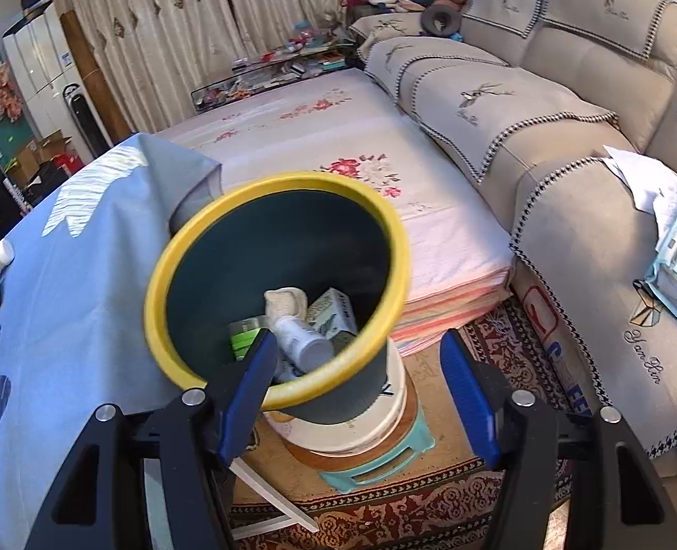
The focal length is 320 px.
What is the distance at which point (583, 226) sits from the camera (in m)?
0.478

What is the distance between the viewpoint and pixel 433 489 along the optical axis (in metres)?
0.638

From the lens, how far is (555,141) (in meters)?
0.629

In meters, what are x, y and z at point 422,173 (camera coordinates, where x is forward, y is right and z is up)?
(1.058, 0.296, 0.358)

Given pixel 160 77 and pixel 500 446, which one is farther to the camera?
pixel 160 77

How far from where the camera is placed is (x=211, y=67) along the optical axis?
2182 mm

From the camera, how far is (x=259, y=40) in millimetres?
2127

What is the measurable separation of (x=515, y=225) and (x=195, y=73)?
2724 millimetres

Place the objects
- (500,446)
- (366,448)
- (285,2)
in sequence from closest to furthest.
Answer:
(500,446) → (366,448) → (285,2)

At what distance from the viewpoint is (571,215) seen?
503mm

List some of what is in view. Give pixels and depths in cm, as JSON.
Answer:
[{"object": "white bottle", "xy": [299, 337], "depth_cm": 35.8}]

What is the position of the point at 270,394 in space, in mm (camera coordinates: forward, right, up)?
(185, -42, -74)

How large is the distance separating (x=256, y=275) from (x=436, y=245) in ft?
1.930

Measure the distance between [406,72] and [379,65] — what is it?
0.352 meters

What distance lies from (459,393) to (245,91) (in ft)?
8.379

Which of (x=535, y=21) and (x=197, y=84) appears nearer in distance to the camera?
(x=535, y=21)

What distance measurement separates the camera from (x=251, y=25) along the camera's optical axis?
200.5 centimetres

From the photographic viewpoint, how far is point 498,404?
72 mm
